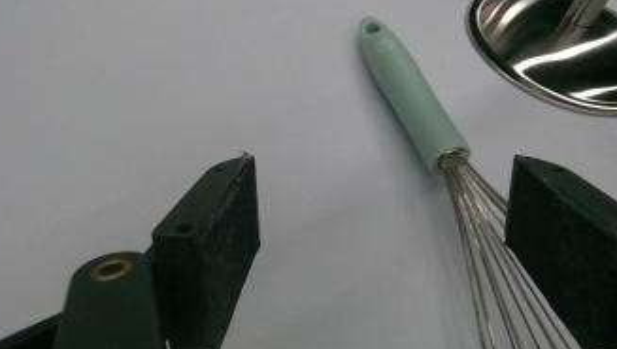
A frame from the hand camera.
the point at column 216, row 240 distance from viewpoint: 0.076 m.
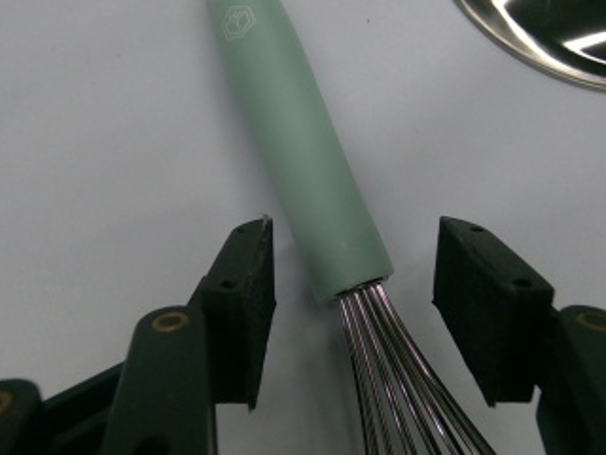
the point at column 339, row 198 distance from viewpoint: 0.107 m.
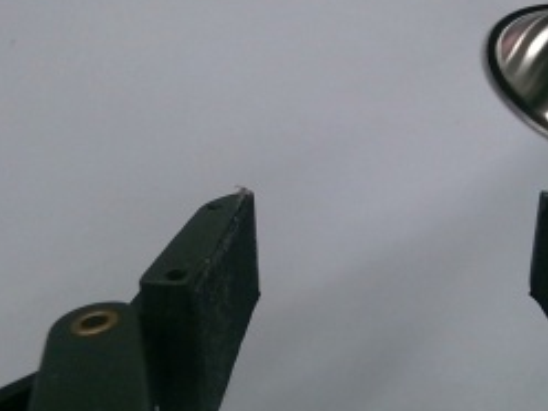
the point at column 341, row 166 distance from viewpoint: 0.214 m.
